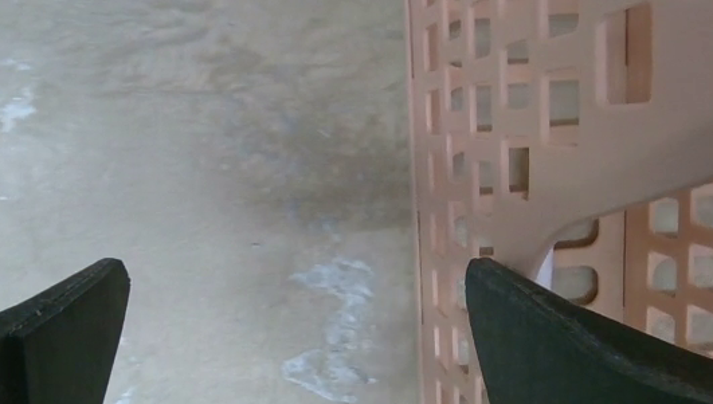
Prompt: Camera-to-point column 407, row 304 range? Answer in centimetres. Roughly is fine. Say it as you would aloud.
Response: twenty-three centimetres

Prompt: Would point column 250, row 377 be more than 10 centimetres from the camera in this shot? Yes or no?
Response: yes

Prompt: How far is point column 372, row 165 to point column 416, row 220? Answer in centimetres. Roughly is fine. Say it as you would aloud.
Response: three centimetres

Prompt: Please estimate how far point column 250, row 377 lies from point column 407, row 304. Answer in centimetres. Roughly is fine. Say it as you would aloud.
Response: seven centimetres

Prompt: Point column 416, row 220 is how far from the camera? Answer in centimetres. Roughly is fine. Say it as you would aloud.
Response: twenty-three centimetres

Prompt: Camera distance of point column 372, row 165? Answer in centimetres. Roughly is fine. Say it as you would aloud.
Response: twenty-two centimetres

